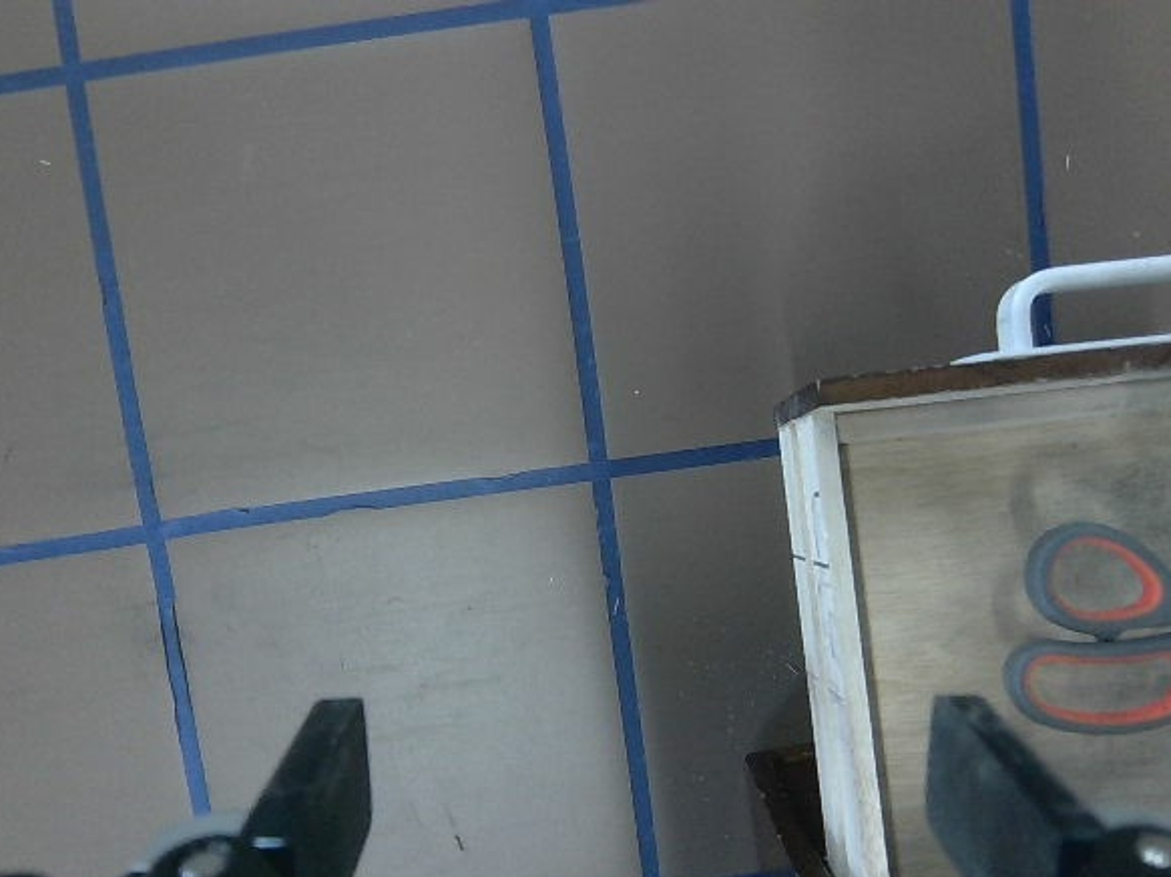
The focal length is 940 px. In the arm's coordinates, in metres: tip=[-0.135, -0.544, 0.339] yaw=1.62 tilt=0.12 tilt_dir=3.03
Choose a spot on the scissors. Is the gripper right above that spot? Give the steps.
Scissors: pixel (1159, 601)
Spot straight below the gripper: (605, 498)
Offset right in the picture ≈ 0.224 m
Offset up in the picture ≈ -0.034 m
Picture right, in the arm's axes = (cos(yaw), sin(yaw)) = (cos(1.62), sin(1.62)) = (-0.049, 0.999)
Picture up, in the arm's axes = (-sin(yaw), cos(yaw)) = (-0.999, -0.049)
Move = offset right × picture right + offset up × picture up = 0.224 × (-0.049, 0.999) + (-0.034) × (-0.999, -0.049) = (0.023, 0.225) m
New position = tip + move = (-0.135, -0.544) + (0.023, 0.225) = (-0.112, -0.319) m
Distance to move = √(0.023² + 0.225²) = 0.226 m
Lined up (within 0.02 m)? 0.226 ≥ 0.02, so no
